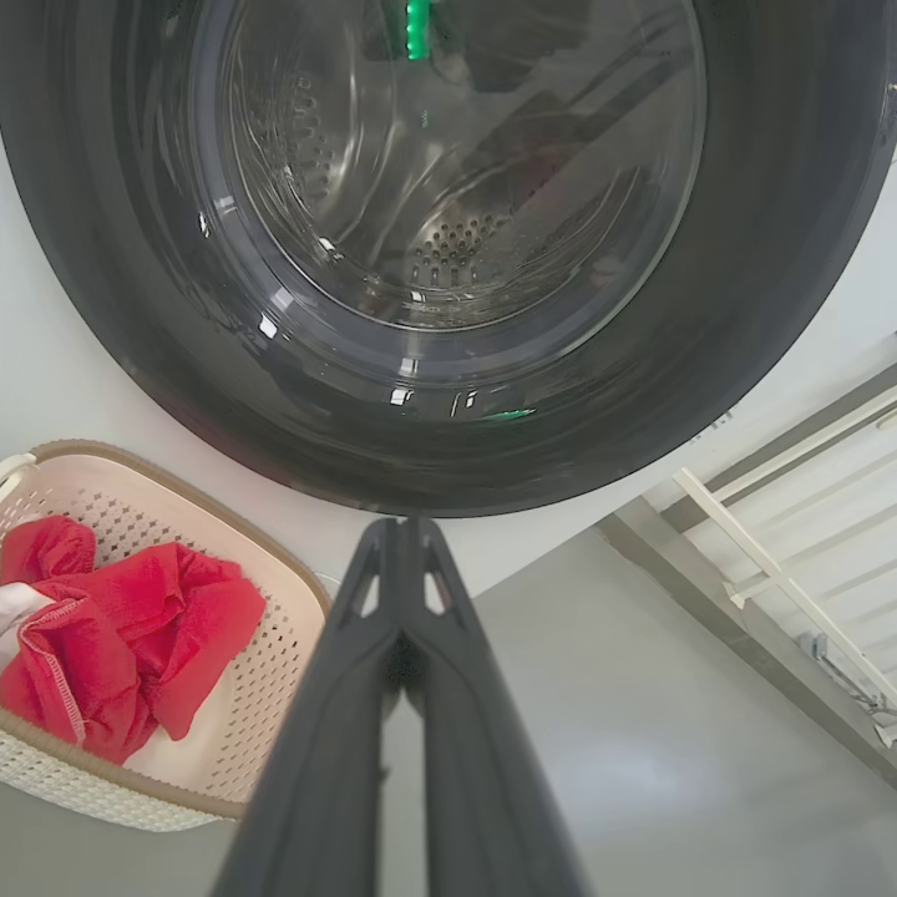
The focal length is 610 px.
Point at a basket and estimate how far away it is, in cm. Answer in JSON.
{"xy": [137, 508], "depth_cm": 51.1}
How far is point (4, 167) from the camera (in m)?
0.374
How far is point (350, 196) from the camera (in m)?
0.425
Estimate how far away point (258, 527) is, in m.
0.541
